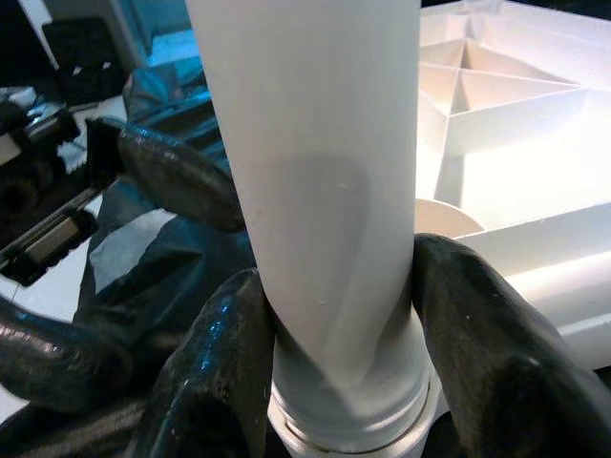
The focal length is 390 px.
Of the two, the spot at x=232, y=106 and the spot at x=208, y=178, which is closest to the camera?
the spot at x=232, y=106

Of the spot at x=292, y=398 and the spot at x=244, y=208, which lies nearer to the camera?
the spot at x=244, y=208

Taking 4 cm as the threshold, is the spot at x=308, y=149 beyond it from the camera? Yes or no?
yes

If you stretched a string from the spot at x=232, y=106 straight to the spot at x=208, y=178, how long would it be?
approximately 6.6 cm

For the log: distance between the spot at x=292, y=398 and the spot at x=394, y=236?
approximately 5.1 cm

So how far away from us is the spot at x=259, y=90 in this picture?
approximately 5.9 cm

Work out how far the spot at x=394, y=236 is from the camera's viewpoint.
approximately 7.3 cm

